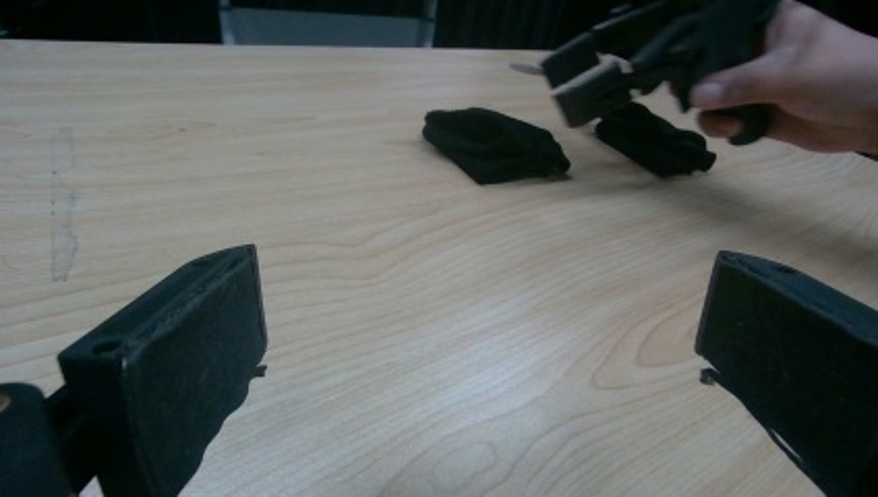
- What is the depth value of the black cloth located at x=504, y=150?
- around 30.8 cm
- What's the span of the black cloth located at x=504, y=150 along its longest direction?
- around 8.9 cm
